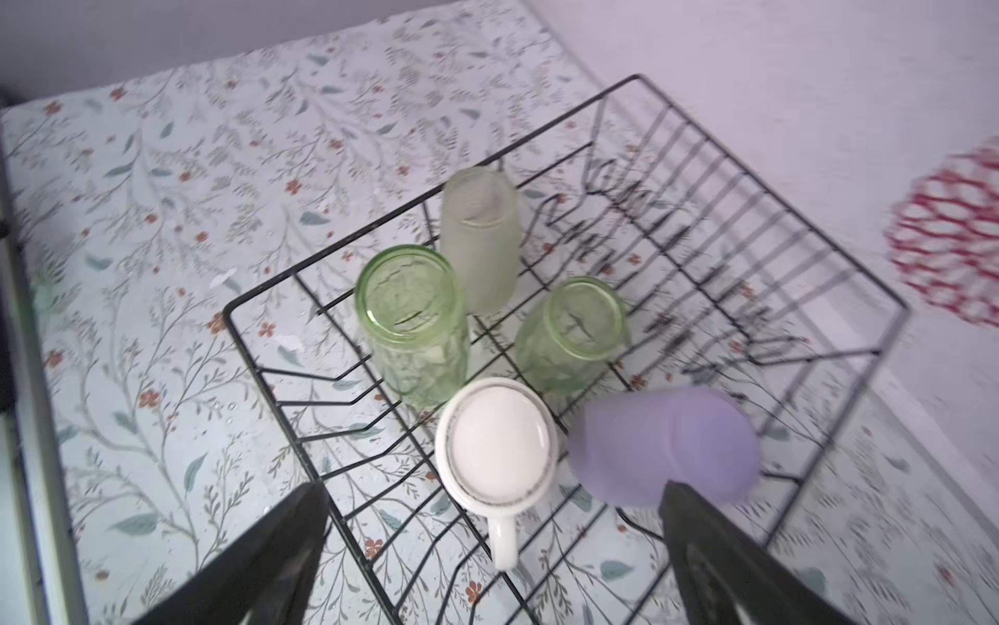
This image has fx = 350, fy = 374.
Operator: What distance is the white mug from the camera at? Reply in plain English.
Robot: The white mug lies at roughly 0.231 metres from the camera.
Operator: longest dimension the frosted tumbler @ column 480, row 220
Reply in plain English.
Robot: Physically, the frosted tumbler @ column 480, row 220 is about 0.131 metres in length.
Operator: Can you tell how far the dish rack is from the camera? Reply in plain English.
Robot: From the viewpoint of this photo, the dish rack is 0.422 metres away.
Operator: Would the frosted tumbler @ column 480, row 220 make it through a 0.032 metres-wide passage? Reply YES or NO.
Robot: NO.
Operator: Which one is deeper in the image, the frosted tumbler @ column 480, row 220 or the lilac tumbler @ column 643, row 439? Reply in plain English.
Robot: Of the lilac tumbler @ column 643, row 439 and the frosted tumbler @ column 480, row 220, the one with the larger depth is the frosted tumbler.
